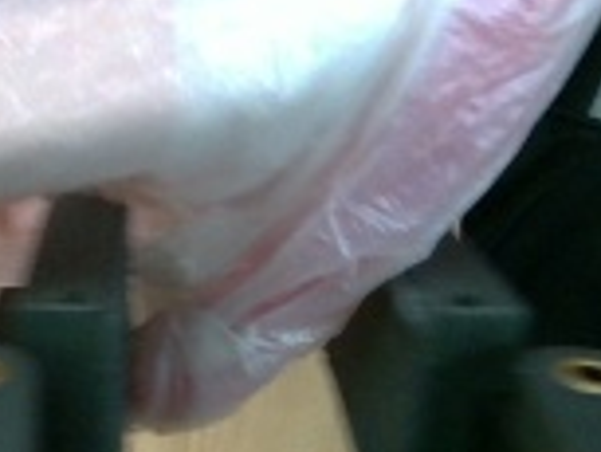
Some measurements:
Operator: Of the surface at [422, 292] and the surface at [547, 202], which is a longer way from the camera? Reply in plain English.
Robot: My answer is the surface at [547, 202].
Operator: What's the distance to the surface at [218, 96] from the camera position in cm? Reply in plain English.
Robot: I'd say 8.7 cm.
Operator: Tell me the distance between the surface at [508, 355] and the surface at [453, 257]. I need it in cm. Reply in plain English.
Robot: I get 1.5 cm.
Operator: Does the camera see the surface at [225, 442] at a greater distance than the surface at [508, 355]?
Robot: yes
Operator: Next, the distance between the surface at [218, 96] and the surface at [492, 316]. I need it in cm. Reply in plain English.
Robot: My estimate is 3.5 cm.
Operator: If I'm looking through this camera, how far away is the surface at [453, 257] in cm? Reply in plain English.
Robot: Its depth is about 9.9 cm.
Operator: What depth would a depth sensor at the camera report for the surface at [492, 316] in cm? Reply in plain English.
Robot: Depth: 8.9 cm.
